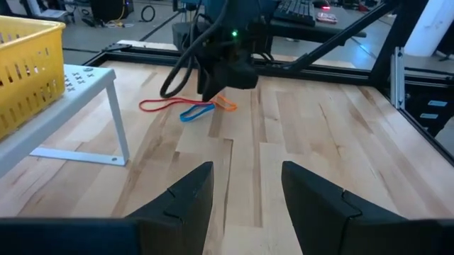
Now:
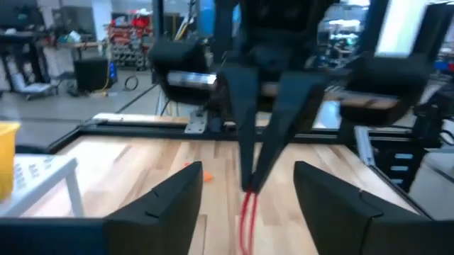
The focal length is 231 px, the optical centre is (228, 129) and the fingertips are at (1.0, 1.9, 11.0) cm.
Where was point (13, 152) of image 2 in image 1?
[61, 53]
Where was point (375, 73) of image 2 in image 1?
out of view
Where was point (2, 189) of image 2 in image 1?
[57, 88]
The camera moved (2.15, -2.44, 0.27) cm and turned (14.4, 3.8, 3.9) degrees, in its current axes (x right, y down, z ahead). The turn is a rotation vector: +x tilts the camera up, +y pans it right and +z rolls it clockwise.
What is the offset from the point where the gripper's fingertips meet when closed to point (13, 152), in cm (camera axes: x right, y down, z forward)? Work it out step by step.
Same point in image 1: (61, 53)
Lens distortion: small
Corrected for the turn = (61, 53) rotated by (-14.4, -3.8, -3.9) degrees = (42, 123)
Parallax in x = 42 - 13 = 29 px
Pixels from centre = 42 - 228 = -186 px
Depth = (focal length · move right - pixels from centre · move ahead) / parallax = (231 · 2.15 - (-186) · 0.27) / 29 = (496.65 - (-50.22)) / 29 = 546.87 / 29 = 18.9 cm
Right of the camera ≈ -18.0 cm
Down from the camera ≈ 1.9 cm
From the fingertips = (right, down, depth) - fingertips = (-18.0, 1.9, 18.9) - (1.0, 1.9, 11.0) = (-19.0, 0.0, 7.9) cm
Would closing now pinch that exact spot? no
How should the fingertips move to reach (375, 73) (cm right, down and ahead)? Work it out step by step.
Same point in image 1: out of view, so can't triangulate
Depth by eye ≈ 13.9 cm
Right of the camera ≈ 9.0 cm
Down from the camera ≈ -3.4 cm
From the fingertips = (right, down, depth) - fingertips = (9.0, -3.4, 13.9) - (1.0, 1.9, 11.0) = (8.0, -5.3, 2.9) cm
Would closing now pinch that exact spot? no
